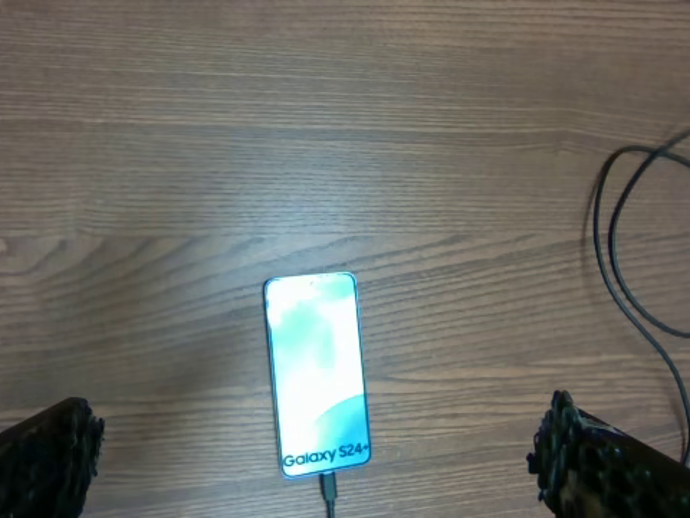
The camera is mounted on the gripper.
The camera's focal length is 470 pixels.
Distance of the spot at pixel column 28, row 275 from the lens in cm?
32.9cm
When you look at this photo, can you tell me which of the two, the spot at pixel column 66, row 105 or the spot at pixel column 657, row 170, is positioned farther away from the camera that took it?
the spot at pixel column 657, row 170
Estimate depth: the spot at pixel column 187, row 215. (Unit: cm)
36.3cm
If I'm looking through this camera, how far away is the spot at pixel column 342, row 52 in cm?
40.9cm
